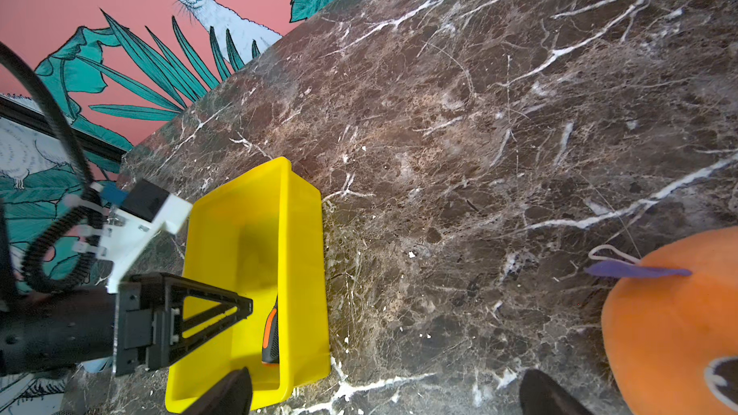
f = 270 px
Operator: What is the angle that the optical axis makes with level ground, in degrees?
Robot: 54
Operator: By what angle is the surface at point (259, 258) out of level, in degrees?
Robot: 3
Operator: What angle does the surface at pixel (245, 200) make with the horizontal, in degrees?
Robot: 88
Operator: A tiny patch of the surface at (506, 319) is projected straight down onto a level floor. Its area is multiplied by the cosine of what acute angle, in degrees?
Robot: 0
